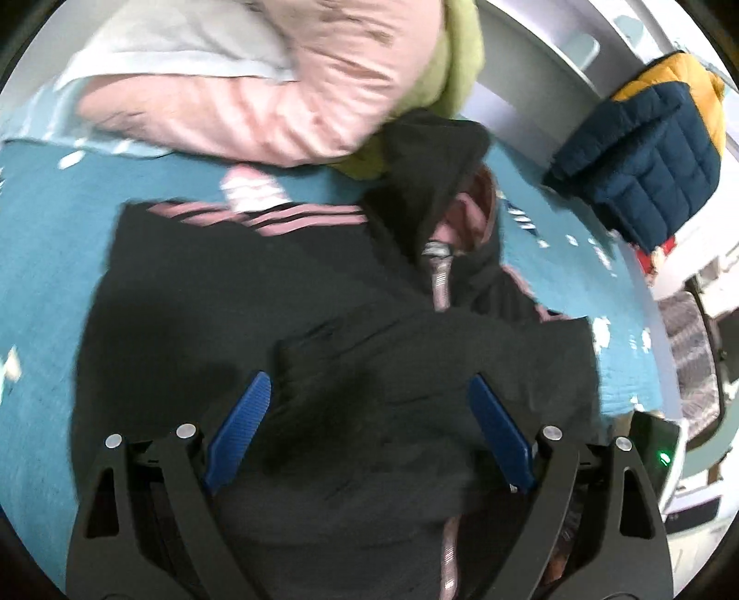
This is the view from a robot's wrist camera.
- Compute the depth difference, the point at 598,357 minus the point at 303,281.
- approx. 0.244 meters
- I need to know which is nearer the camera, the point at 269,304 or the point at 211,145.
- the point at 269,304
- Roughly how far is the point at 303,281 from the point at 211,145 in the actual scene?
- approx. 0.215 meters
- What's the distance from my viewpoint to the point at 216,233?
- approx. 0.192 meters
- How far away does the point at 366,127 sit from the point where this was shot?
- approx. 0.282 meters
